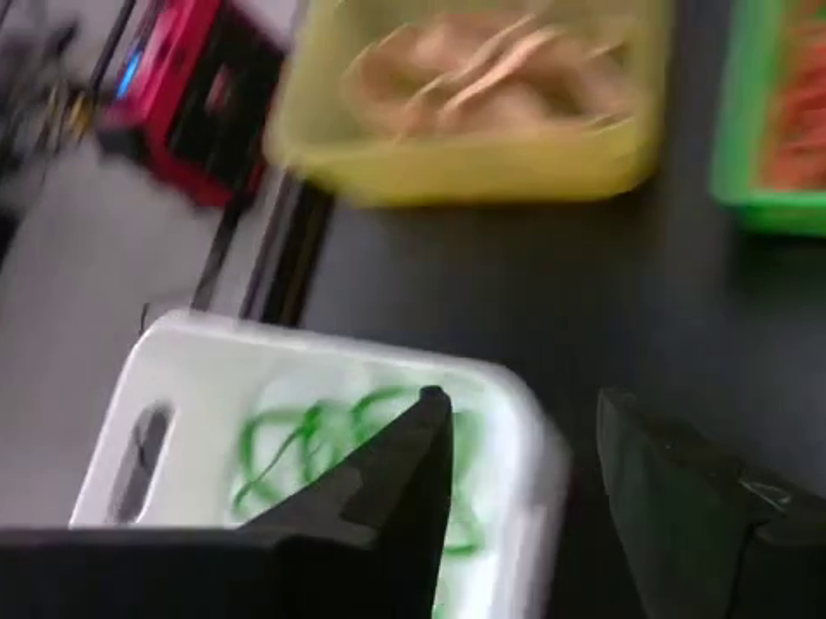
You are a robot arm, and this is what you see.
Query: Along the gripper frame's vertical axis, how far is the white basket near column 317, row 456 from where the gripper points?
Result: down: 11.0 centimeters
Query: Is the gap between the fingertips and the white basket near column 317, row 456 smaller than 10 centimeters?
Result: no
